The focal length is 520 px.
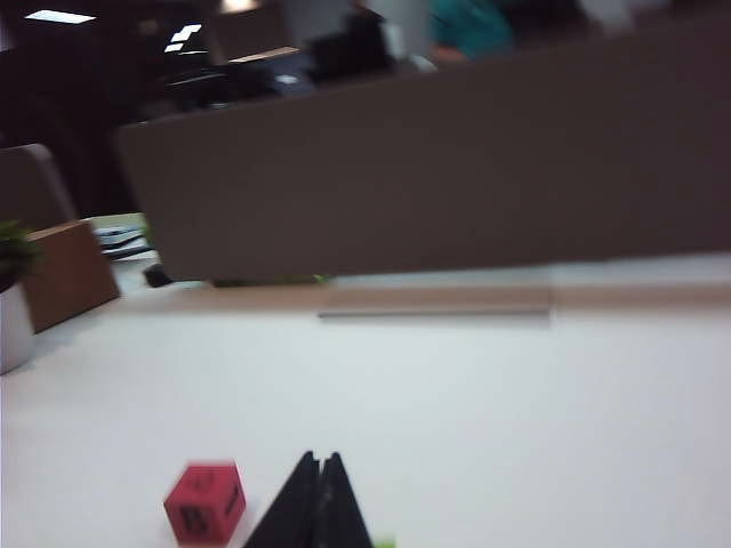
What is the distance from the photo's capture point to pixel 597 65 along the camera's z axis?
69.0 cm

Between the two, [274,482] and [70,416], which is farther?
[70,416]

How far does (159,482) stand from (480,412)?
36.0 cm

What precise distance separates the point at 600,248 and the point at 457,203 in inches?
8.95

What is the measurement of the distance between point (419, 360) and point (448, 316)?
12.5cm

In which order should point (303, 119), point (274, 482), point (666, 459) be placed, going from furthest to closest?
point (303, 119) > point (274, 482) > point (666, 459)

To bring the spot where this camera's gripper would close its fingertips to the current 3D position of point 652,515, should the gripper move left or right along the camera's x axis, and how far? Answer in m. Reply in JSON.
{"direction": "right", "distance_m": 0.241}

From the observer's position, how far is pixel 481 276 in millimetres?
914

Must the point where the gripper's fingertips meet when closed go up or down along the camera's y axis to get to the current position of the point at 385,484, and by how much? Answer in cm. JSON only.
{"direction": "down", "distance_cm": 17.0}

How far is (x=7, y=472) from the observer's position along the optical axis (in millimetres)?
628

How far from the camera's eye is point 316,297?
964mm

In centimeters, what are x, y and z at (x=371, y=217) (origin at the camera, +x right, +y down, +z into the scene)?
(0.0, -9.5, 90.0)

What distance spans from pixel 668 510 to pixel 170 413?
572 millimetres

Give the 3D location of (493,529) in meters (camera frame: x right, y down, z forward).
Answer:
(0.103, 0.218, 0.443)

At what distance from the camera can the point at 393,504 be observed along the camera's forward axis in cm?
48.6

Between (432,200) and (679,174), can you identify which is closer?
(679,174)

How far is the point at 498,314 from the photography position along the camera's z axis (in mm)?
784

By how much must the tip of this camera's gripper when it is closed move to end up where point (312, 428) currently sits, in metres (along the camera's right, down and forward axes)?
(-0.061, 0.145, 0.511)

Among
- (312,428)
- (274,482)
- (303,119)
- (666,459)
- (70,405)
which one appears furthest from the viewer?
(303,119)

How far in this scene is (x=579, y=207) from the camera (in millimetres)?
779

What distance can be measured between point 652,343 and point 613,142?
0.917 feet

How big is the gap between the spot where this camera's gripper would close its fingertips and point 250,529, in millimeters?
452

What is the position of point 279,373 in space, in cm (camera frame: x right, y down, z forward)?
(-13.1, 14.4, 73.5)

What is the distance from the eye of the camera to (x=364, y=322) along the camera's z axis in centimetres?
83.3

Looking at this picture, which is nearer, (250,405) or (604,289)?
(250,405)

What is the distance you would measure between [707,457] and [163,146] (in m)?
0.947

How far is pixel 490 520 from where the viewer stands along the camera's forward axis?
1.483ft
